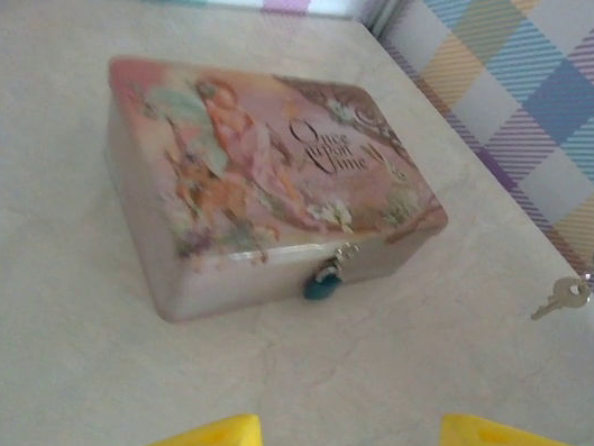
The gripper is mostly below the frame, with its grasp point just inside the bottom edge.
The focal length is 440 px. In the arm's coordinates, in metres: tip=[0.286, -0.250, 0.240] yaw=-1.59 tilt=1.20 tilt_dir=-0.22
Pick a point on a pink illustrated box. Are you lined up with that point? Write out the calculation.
Pink illustrated box: pixel (253, 157)
Going straight down, the gripper lands: below the picture
Offset right in the picture ≈ -0.015 m
Offset up in the picture ≈ 0.235 m
Picture right, in the arm's axes = (cos(yaw), sin(yaw)) = (cos(-1.59), sin(-1.59)) = (-0.019, -1.000)
Picture up, in the arm's axes = (-sin(yaw), cos(yaw)) = (1.000, -0.019)
Move = offset right × picture right + offset up × picture up = -0.015 × (-0.019, -1.000) + 0.235 × (1.000, -0.019) = (0.235, 0.011) m
Goal = tip + move = (0.286, -0.250) + (0.235, 0.011) = (0.521, -0.239) m
Length of the move = √(0.235² + 0.011²) = 0.235 m
Lined up (within 0.02 m)? 0.235 ≥ 0.02, so no
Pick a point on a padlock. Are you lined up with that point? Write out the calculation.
Padlock: pixel (323, 280)
Going straight down, the gripper lands: below the picture
Offset right in the picture ≈ 0.065 m
Offset up in the picture ≈ 0.183 m
Picture right, in the arm's axes = (cos(yaw), sin(yaw)) = (cos(-1.59), sin(-1.59)) = (-0.019, -1.000)
Picture up, in the arm's axes = (-sin(yaw), cos(yaw)) = (1.000, -0.019)
Move = offset right × picture right + offset up × picture up = 0.065 × (-0.019, -1.000) + 0.183 × (1.000, -0.019) = (0.182, -0.068) m
Goal = tip + move = (0.286, -0.250) + (0.182, -0.068) = (0.468, -0.318) m
Length of the move = √(0.182² + (-0.068)²) = 0.194 m
Lined up (within 0.02 m)? 0.194 ≥ 0.02, so no
